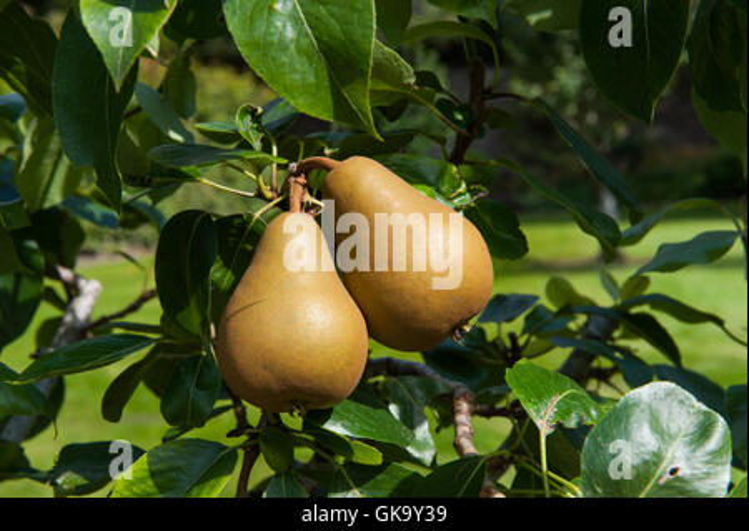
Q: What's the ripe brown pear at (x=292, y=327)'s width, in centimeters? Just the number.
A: 6.3
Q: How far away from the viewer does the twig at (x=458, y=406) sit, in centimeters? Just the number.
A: 62.9
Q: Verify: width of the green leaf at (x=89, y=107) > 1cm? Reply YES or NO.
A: YES
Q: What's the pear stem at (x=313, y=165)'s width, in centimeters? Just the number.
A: 0.6
